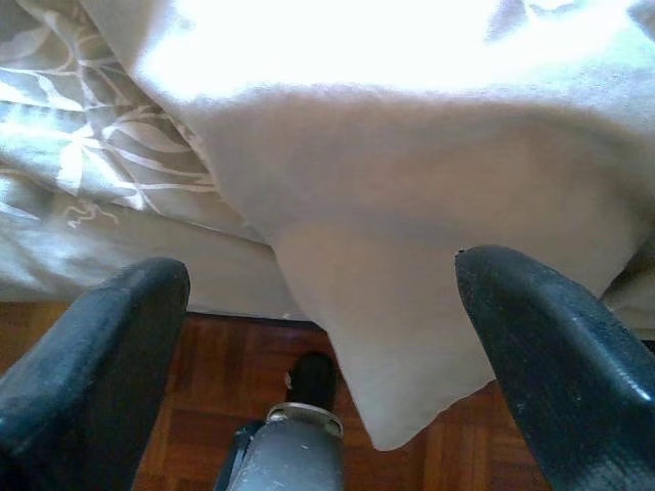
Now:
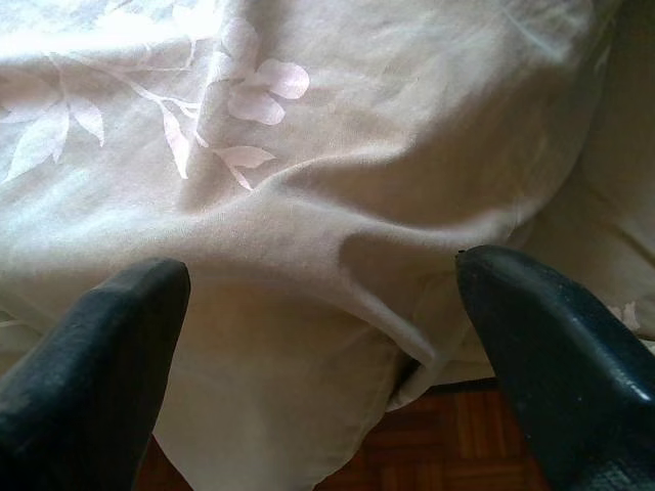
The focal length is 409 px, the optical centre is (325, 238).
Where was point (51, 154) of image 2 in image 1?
out of view
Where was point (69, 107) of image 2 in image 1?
out of view
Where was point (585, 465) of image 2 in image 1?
on the gripper
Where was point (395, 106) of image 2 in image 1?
out of view
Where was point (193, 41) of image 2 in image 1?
out of view
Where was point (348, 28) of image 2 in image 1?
out of view
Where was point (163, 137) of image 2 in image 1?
out of view
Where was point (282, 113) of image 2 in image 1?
out of view
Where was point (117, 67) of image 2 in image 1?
out of view
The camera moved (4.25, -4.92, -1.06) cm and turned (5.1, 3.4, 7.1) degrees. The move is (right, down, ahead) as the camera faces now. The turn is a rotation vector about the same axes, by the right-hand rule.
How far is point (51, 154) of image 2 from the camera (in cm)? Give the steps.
In image 1: out of view, so can't triangulate
Depth by eye ≈ 14.8 cm
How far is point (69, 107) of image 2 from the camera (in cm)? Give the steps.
In image 1: out of view, so can't triangulate
Depth by eye ≈ 15.0 cm
